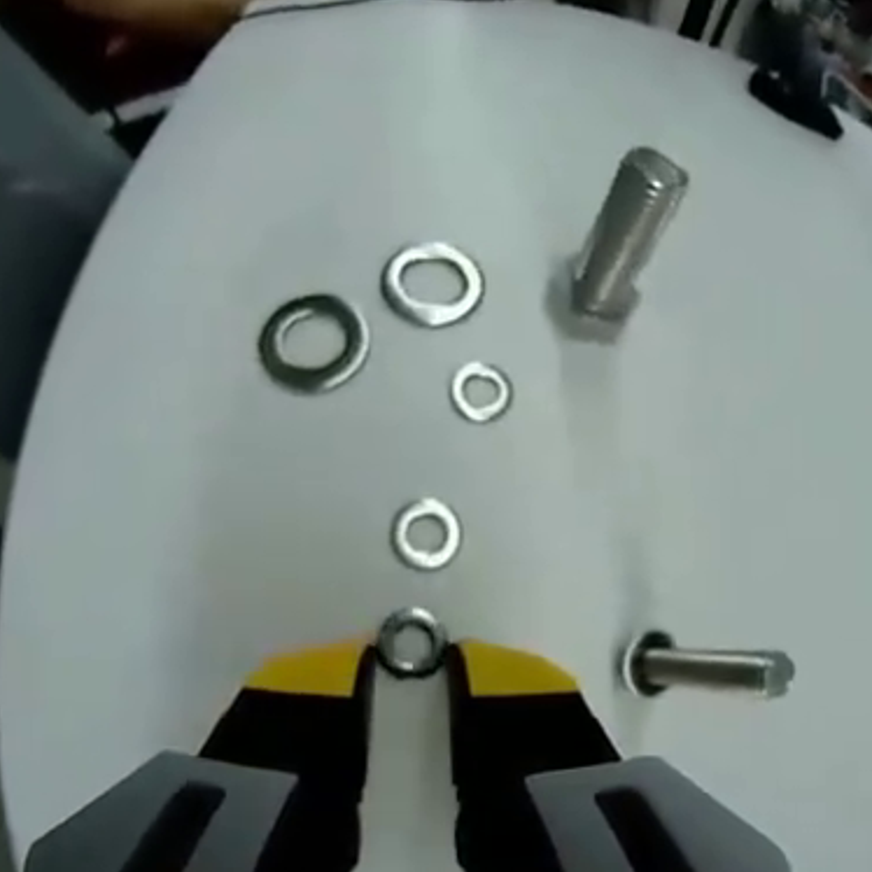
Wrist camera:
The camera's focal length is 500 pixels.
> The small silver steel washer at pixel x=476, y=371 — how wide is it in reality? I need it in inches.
approximately 0.7 inches
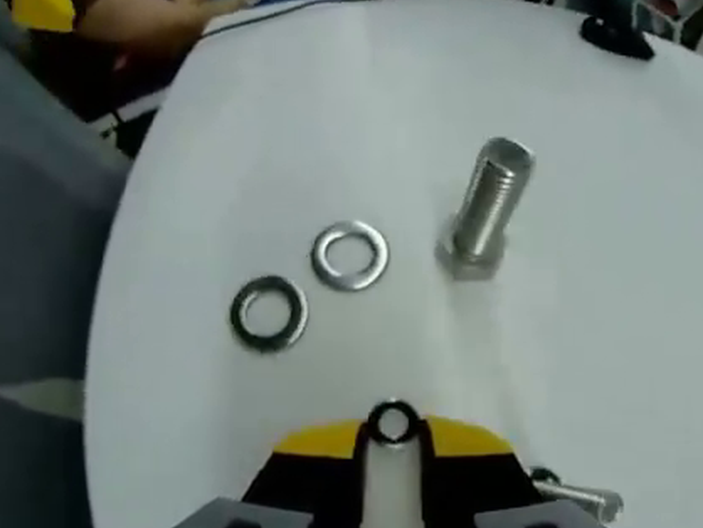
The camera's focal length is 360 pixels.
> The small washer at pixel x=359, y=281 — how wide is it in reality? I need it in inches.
approximately 1.4 inches
